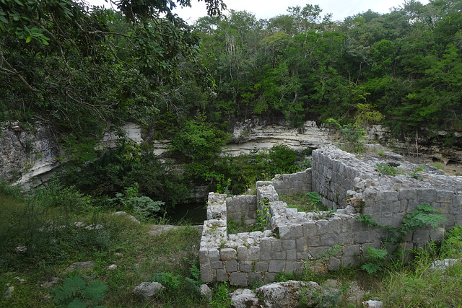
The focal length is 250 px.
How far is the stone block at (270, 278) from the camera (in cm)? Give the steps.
Edge pixels: (263, 277), (275, 277)
Real size ≈ 20.9 cm
Apparent size = 275 - 263 = 12 px
Depth = focal length · real size / apparent size = 250 · 20.9 / 12 = 435.4 cm
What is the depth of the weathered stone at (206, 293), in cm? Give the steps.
Edge pixels: (205, 284), (208, 300)
Real size ≈ 25.5 cm
Apparent size = √((208 - 205)² + (300 - 284)²) = 16 px
Depth = focal length · real size / apparent size = 250 · 25.5 / 16 = 398.4 cm
